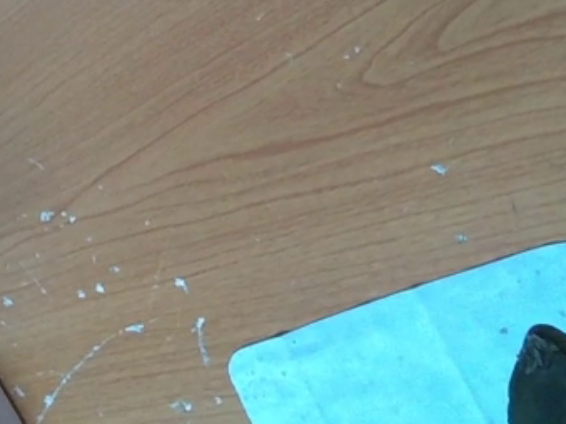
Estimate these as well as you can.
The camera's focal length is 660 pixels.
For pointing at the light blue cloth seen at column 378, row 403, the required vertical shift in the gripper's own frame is down.
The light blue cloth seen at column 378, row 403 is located 6.4 inches from the end effector's fingertips.
